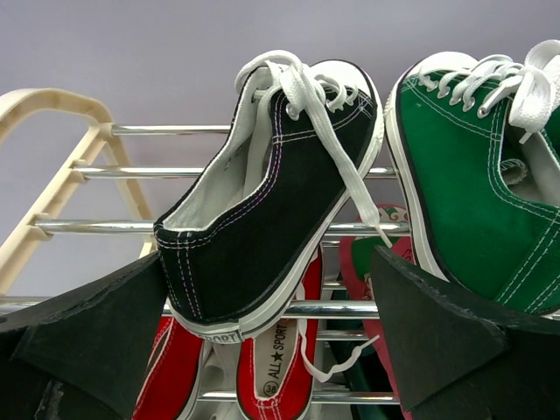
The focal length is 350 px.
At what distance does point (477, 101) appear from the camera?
0.20 m

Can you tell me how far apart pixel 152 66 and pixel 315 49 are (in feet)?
0.47

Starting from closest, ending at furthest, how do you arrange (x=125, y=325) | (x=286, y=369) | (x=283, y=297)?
1. (x=125, y=325)
2. (x=283, y=297)
3. (x=286, y=369)

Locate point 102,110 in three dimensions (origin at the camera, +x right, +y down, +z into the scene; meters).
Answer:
(-0.151, -0.086, 0.289)

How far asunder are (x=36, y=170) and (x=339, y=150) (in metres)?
0.33

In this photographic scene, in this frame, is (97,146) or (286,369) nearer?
(286,369)

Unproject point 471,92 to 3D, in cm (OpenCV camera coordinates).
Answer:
(11.2, -7.1, 20.2)

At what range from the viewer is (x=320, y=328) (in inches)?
13.11

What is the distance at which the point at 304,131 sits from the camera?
0.541 feet

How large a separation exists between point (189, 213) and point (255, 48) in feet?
0.70

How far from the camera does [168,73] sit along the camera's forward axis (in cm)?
30.5

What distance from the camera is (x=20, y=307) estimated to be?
0.18m

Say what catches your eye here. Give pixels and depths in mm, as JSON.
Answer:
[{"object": "black sneaker", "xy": [262, 220], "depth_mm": 144}, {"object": "shoe shelf", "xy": [44, 97], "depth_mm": 222}]

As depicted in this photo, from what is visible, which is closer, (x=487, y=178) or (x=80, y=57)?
(x=487, y=178)

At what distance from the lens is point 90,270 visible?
0.47 m

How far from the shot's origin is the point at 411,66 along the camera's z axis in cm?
30.1

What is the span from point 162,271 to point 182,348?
156mm

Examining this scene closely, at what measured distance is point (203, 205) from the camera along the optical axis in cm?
15.1
